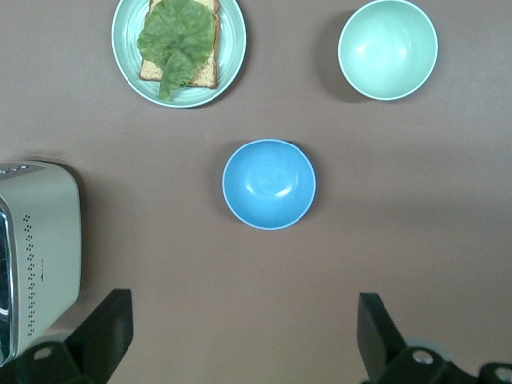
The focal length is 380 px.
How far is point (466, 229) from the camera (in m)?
0.609
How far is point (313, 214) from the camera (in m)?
0.618
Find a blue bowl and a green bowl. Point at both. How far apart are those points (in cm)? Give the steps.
Blue bowl: pixel (270, 184), depth: about 60.7 cm
Green bowl: pixel (388, 43), depth: about 56.1 cm
Difference across the image: about 27.3 cm
Depth difference = 60.7 - 56.1 = 4.6 cm
Distance = sqrt(difference across the image^2 + depth difference^2) = sqrt(27.3^2 + 4.6^2) = 27.7 cm
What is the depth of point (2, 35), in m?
0.588
